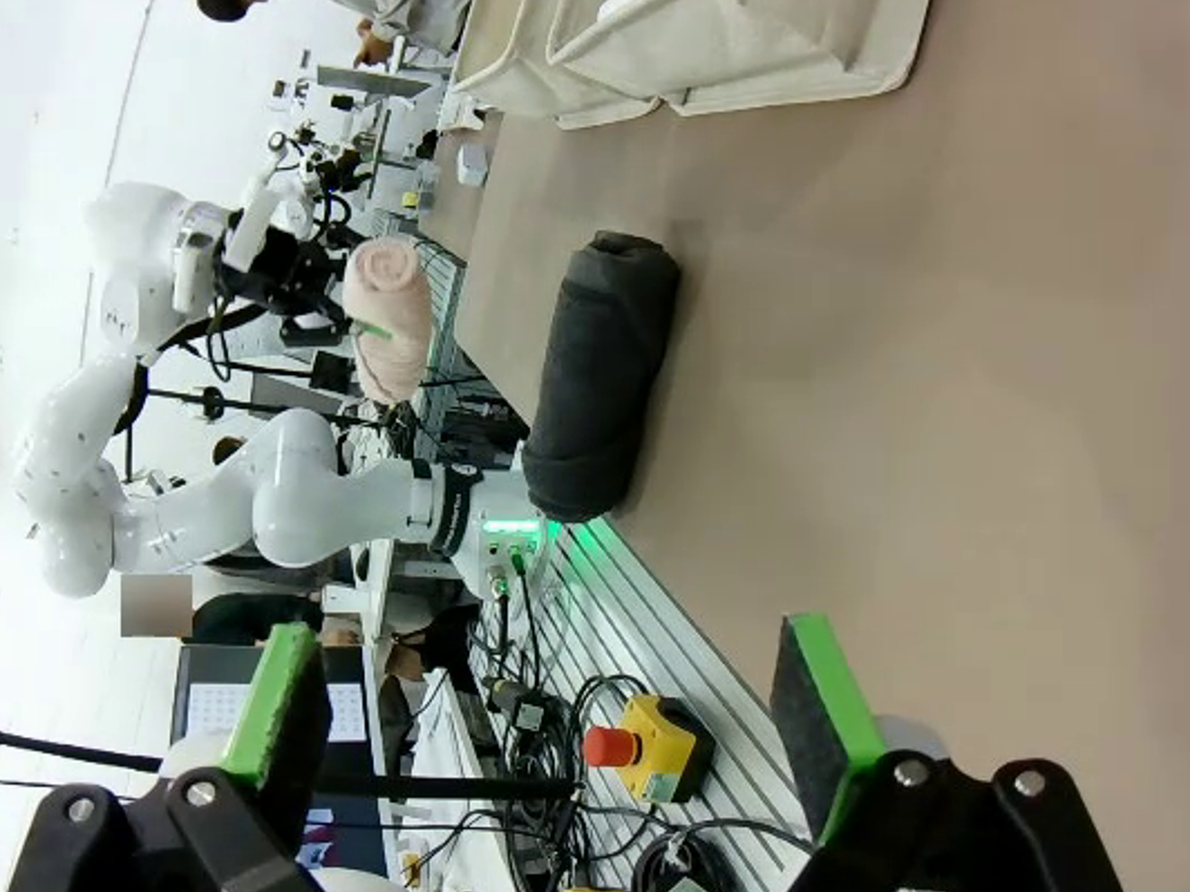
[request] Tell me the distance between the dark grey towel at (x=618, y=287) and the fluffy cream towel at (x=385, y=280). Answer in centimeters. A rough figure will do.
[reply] ~30 centimeters
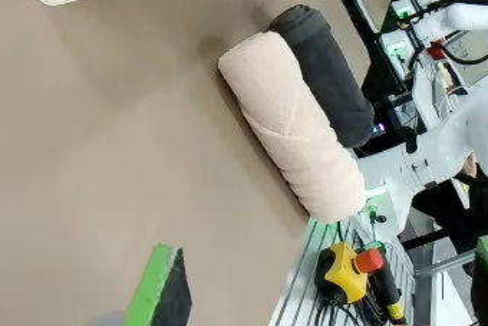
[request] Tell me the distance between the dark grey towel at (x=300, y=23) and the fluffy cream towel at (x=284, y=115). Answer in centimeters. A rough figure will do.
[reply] ~18 centimeters
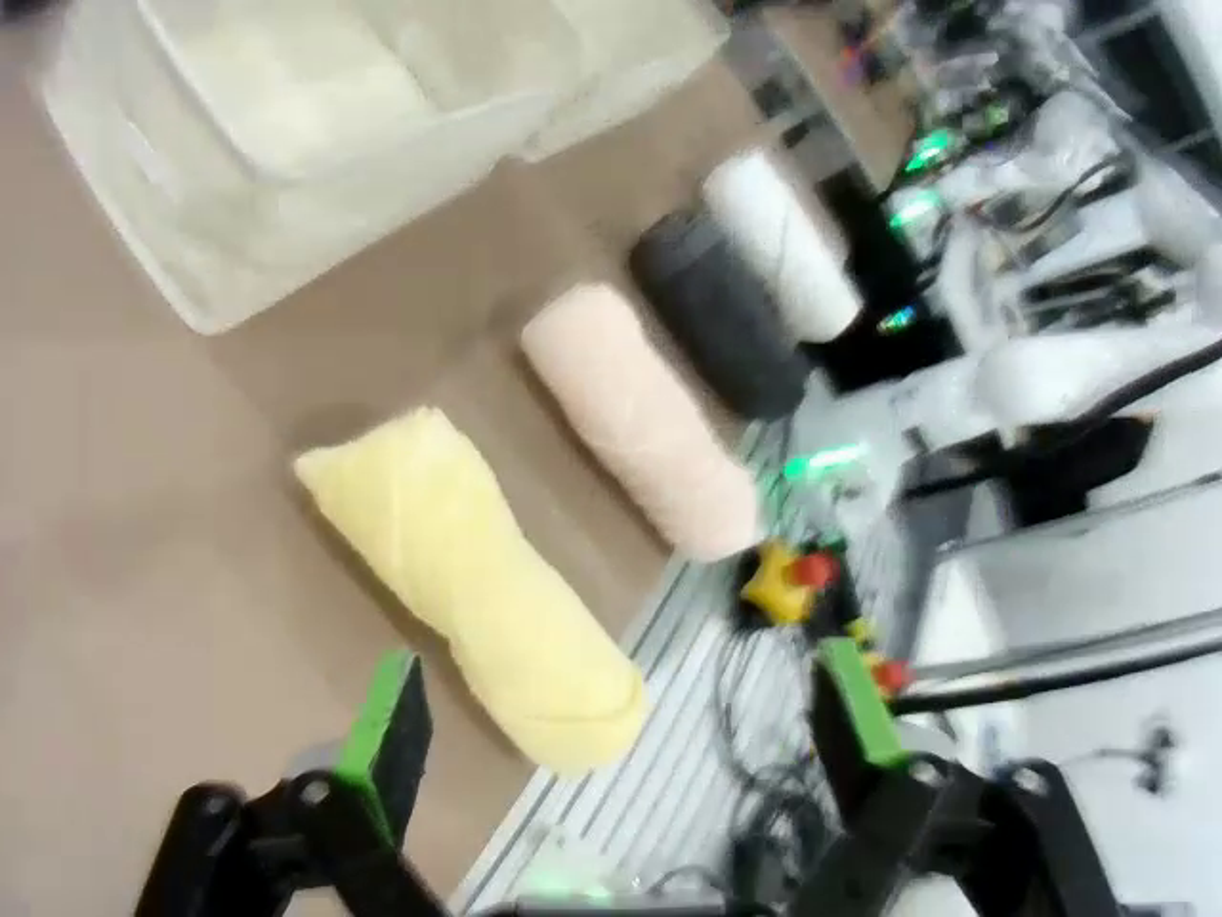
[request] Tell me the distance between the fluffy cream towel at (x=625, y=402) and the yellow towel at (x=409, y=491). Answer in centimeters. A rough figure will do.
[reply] ~18 centimeters
